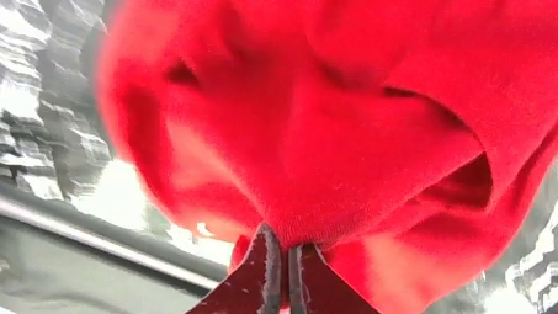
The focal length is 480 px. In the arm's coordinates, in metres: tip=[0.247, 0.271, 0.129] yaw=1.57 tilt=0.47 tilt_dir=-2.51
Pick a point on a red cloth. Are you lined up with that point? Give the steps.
Red cloth: at (352, 60)
Going straight down, the gripper lands at: (355, 99)
Gap right in the picture ≈ 0.003 m
Gap up in the picture ≈ 0.029 m
Picture right, in the arm's axes = (cos(yaw), sin(yaw)) = (cos(1.57), sin(1.57)) = (0.001, 1.000)
Picture up, in the arm's axes = (-sin(yaw), cos(yaw)) = (-1.000, 0.001)
Move = gap right × picture right + gap up × picture up = 0.003 × (0.001, 1.000) + 0.029 × (-1.000, 0.001) = (-0.029, 0.003) m
New position = tip + move = (0.247, 0.271) + (-0.029, 0.003) = (0.218, 0.274) m
Length of the move = √((-0.029)² + 0.003²) = 0.029 m
Lined up (within 0.02 m)? 0.029 ≥ 0.02, so no
